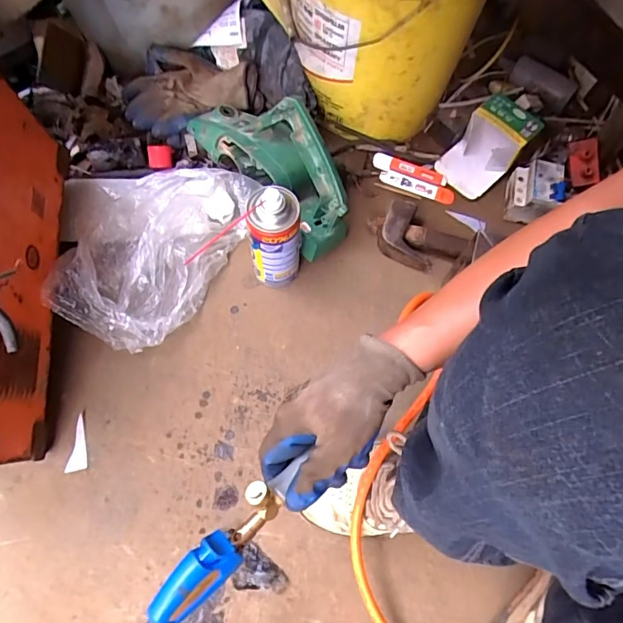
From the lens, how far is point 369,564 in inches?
21.97

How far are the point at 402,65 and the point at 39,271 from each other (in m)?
0.536

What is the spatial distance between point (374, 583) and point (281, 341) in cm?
31.8

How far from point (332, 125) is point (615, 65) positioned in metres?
0.387

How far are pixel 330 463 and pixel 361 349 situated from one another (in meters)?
0.092

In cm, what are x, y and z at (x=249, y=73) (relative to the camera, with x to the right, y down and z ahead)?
(-9.7, -37.6, 74.4)

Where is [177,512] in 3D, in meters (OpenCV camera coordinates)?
(-0.163, 0.245, 0.574)

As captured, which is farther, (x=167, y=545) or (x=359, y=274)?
(x=359, y=274)

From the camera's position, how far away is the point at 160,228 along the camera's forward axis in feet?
2.046

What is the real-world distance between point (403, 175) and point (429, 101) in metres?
0.113

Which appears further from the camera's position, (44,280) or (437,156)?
(437,156)

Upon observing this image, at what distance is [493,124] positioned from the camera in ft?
2.394

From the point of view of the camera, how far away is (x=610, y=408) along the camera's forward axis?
0.114 meters

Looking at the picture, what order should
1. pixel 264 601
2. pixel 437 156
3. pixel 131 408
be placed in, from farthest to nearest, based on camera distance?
pixel 437 156 → pixel 131 408 → pixel 264 601

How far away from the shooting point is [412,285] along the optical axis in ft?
2.324

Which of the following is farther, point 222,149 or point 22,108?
point 222,149

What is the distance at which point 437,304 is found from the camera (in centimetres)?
39.5

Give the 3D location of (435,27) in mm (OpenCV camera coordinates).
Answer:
(154, -352, 585)

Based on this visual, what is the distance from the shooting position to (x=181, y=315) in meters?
0.634

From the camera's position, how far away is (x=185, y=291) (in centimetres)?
64.4

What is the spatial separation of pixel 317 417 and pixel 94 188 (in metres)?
0.565

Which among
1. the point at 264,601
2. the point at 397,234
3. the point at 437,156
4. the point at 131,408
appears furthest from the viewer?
the point at 437,156

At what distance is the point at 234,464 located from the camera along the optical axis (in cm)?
59.5
